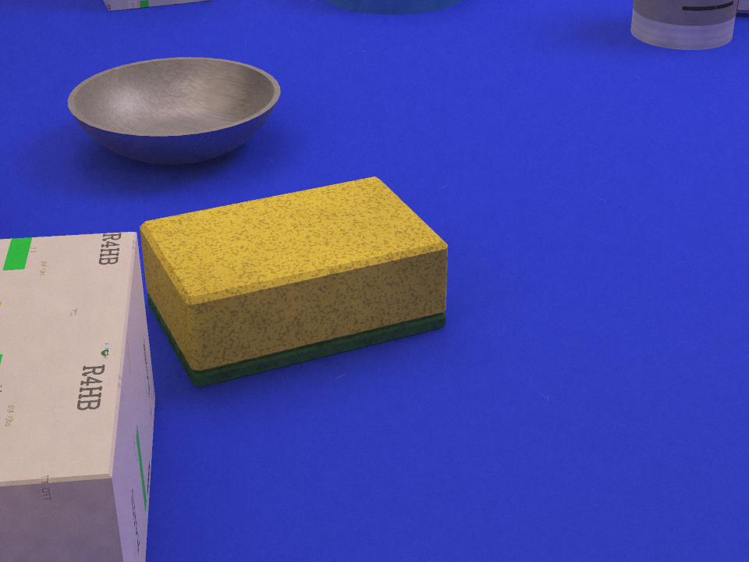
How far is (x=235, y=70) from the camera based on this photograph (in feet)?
2.15

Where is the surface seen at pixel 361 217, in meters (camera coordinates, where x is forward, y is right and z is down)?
(0.482, -0.005, -0.024)

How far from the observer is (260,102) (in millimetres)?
638

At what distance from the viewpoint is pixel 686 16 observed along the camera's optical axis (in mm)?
740

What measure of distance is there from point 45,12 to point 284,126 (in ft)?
0.83

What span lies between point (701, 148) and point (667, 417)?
233 mm

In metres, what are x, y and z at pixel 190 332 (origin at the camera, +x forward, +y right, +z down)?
(0.436, -0.064, 0.018)

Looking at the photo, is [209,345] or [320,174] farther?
[320,174]

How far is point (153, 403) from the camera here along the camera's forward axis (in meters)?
0.43

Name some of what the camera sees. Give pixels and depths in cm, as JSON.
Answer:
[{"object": "sponge", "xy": [292, 279], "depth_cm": 44.3}]

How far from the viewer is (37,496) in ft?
0.99

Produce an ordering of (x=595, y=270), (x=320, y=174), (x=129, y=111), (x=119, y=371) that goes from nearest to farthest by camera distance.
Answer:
(x=119, y=371) → (x=595, y=270) → (x=320, y=174) → (x=129, y=111)

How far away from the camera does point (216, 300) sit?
1.421ft

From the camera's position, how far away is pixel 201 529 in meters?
0.38

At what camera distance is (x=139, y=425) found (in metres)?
0.38

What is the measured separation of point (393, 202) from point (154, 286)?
0.10 m

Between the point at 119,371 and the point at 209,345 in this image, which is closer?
the point at 119,371

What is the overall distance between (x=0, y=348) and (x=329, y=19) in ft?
1.62
